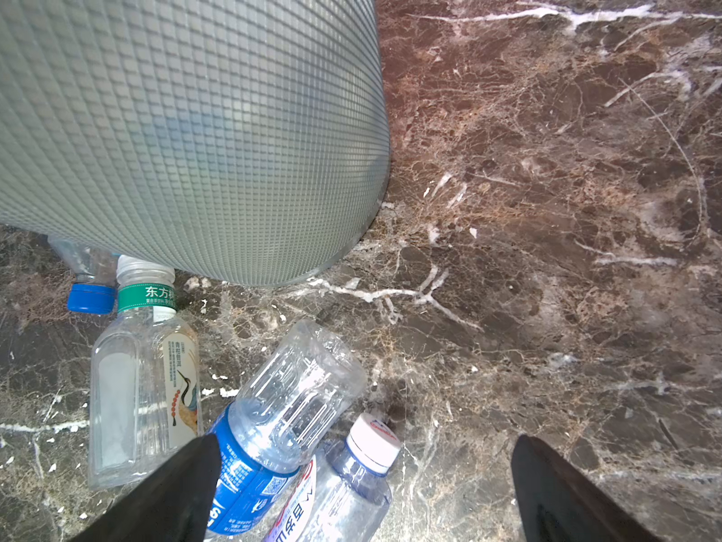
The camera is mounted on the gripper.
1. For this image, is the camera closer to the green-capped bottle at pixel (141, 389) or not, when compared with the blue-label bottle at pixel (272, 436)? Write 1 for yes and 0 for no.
0
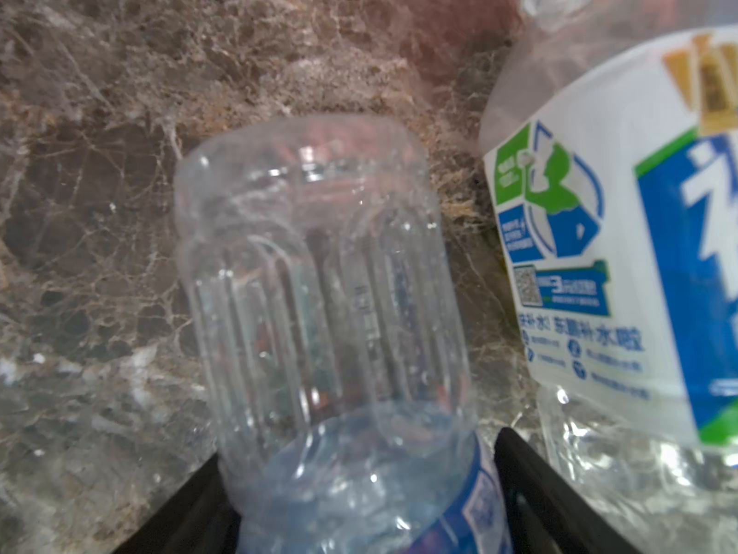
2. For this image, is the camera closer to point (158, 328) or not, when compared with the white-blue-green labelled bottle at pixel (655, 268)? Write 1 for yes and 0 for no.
0
